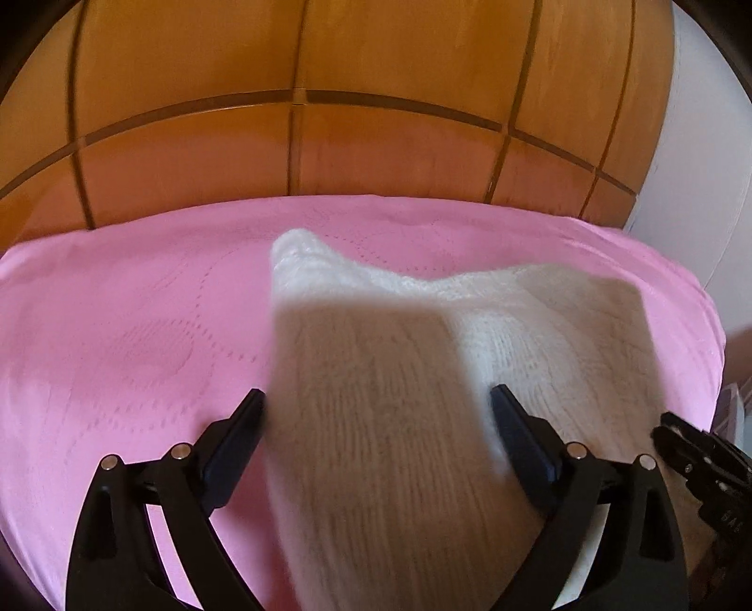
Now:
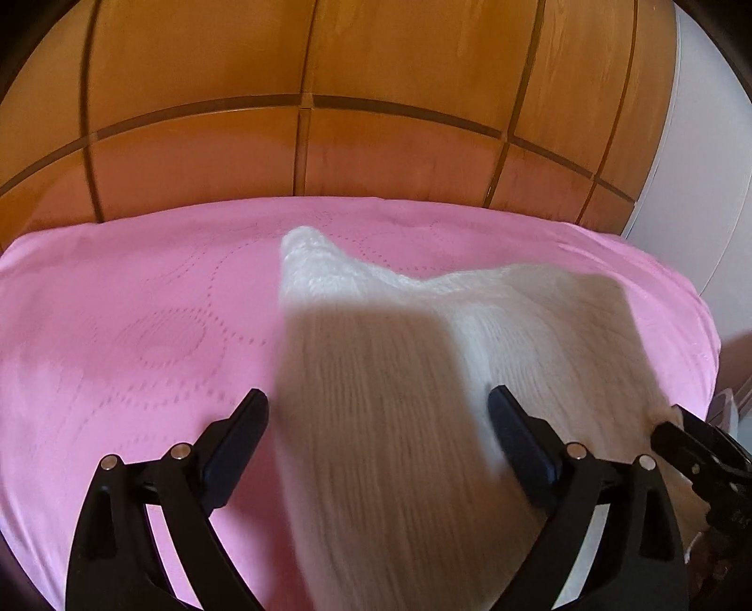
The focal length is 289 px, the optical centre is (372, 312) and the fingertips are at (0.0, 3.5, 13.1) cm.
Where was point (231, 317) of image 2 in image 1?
[220, 330]
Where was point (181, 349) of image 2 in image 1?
[168, 367]
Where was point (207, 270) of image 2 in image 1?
[196, 278]
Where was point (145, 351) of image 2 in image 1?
[132, 368]
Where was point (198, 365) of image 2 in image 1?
[185, 384]
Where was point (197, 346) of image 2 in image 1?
[185, 363]
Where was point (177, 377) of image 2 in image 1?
[164, 398]
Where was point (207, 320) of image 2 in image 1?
[195, 333]
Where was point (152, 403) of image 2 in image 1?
[139, 426]
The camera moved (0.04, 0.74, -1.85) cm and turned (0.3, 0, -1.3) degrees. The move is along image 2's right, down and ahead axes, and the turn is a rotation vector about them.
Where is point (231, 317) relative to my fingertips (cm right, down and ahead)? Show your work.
Match in image 1: (220, 330)
Lens distortion: too large to triangulate
Estimated depth ≈ 21.6 cm
Right of the camera ≈ -11.6 cm
Down from the camera ≈ 0.5 cm
From the fingertips = (right, down, depth) - fingertips = (-11.6, 0.5, 21.6) - (0.0, 3.5, 13.1) = (-11.6, -3.0, 8.5) cm
Between the fingers? no
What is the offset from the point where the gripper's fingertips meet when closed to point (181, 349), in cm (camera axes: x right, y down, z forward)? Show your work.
Match in image 1: (168, 367)
Lens distortion: too large to triangulate
Estimated depth ≈ 18.1 cm
Right of the camera ≈ -14.4 cm
Down from the camera ≈ 2.8 cm
From the fingertips = (right, down, depth) - fingertips = (-14.4, 2.8, 18.1) - (0.0, 3.5, 13.1) = (-14.4, -0.7, 5.0) cm
Between the fingers? no
